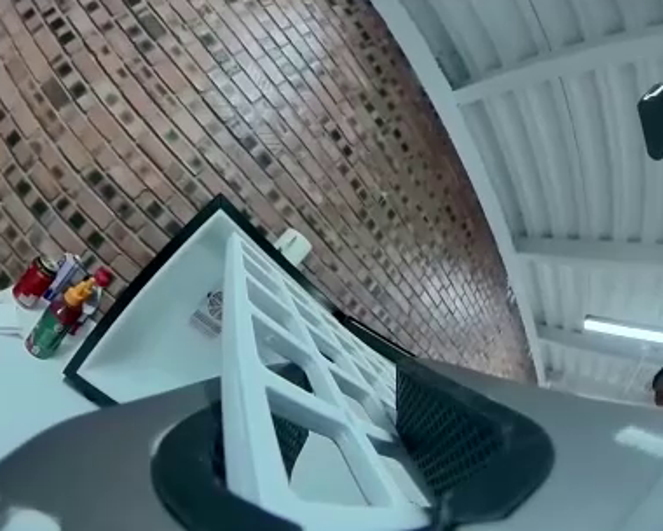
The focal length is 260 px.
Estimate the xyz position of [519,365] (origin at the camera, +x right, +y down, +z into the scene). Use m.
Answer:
(2.174, 1.232, 2.617)

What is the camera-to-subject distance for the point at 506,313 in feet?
6.949

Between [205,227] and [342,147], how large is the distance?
712 millimetres

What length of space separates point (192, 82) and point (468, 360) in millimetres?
2261

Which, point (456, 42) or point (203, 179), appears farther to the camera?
point (456, 42)

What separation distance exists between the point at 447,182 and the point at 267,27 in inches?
46.53

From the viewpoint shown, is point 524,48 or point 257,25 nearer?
point 257,25

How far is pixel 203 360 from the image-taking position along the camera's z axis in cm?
67.7

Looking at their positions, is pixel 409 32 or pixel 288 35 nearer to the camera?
pixel 288 35

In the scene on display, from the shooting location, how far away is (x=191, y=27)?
0.605 m

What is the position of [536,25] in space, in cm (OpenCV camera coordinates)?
(107.4, -124.4, 81.7)

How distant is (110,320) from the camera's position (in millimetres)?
397

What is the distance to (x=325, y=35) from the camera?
2.792 ft

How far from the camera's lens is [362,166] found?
3.431 feet

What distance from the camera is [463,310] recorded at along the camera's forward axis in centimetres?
164.0

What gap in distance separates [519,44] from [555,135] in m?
0.637

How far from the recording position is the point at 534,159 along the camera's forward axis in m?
1.496

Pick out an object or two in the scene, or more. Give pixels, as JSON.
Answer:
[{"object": "shelf", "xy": [292, 372]}]
